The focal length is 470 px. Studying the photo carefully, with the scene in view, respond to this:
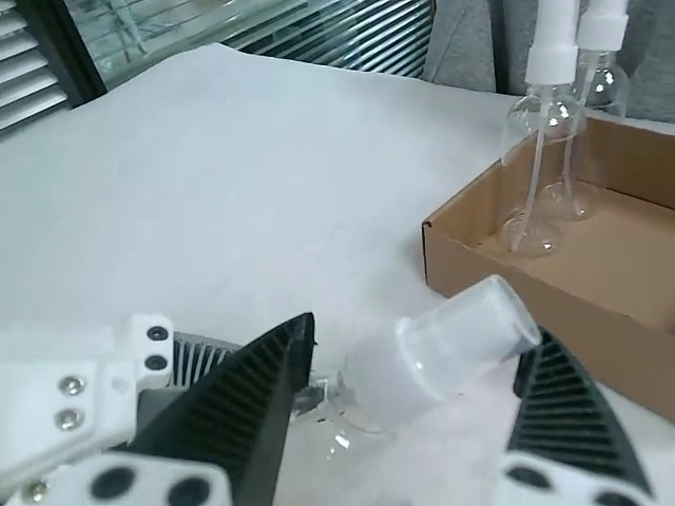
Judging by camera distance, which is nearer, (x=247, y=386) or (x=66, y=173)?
(x=247, y=386)

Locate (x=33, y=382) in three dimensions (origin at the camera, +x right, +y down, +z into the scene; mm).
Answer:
(-67, 27, 101)

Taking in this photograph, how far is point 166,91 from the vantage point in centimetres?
59.2

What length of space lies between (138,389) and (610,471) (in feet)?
0.344

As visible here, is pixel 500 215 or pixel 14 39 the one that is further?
pixel 14 39

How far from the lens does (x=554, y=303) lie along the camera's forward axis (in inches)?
8.84

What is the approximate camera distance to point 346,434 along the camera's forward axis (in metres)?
0.230

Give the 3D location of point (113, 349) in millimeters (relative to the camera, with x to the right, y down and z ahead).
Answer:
(-62, 25, 125)

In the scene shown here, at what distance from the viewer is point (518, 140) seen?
0.886 ft

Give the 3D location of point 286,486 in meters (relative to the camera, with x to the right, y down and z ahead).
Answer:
(-0.028, 0.105, 0.216)

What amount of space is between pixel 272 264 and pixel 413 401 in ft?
0.732

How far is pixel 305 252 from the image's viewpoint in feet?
1.093

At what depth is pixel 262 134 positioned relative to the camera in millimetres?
476

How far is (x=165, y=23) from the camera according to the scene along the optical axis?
0.727m

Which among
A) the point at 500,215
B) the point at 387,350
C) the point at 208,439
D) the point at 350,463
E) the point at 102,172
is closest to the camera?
the point at 208,439

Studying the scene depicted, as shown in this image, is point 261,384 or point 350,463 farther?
point 350,463

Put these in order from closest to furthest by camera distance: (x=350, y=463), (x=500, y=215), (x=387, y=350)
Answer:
(x=387, y=350)
(x=350, y=463)
(x=500, y=215)

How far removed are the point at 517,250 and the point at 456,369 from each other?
0.700 ft

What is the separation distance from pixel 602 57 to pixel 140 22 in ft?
2.176

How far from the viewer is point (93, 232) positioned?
0.380 m

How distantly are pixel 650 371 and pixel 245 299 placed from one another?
0.221 m

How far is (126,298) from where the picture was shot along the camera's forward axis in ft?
1.045

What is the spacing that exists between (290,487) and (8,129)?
0.569 metres
